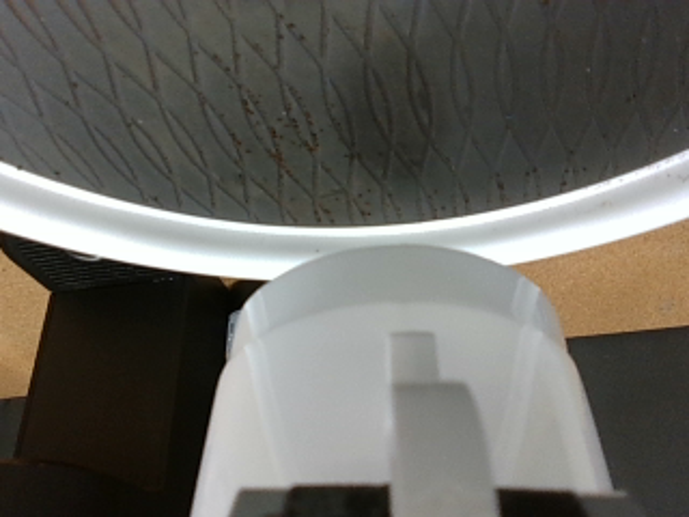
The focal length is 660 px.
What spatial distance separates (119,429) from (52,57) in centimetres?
37.5

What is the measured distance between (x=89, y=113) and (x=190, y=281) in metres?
0.375

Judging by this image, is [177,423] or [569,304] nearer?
[177,423]

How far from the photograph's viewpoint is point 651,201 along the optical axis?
0.177 m

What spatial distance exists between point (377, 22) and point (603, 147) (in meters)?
0.070

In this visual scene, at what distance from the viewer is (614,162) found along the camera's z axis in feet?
0.571

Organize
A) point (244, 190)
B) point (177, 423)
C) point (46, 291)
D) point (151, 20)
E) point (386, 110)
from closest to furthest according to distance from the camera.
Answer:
point (151, 20), point (386, 110), point (244, 190), point (177, 423), point (46, 291)

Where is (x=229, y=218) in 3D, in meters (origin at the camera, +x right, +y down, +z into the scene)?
(-0.037, -0.011, 0.193)

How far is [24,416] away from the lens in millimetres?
490

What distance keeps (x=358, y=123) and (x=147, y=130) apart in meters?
0.052

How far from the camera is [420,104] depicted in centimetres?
15.7

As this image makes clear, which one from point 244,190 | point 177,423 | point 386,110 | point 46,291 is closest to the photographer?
point 386,110

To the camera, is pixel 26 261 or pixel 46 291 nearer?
pixel 26 261

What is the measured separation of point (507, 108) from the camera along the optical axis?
0.158m

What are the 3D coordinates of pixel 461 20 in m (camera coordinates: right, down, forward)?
(0.022, -0.049, 0.138)

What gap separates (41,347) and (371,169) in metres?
0.429

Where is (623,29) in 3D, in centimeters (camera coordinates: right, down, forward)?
(5.6, -4.8, 13.9)

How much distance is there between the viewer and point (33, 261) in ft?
1.627

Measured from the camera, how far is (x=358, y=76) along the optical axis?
150mm

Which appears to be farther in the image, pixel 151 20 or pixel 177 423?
pixel 177 423

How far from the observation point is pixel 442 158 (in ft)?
0.566

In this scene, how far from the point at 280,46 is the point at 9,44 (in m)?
0.058

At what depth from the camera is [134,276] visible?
0.519 m
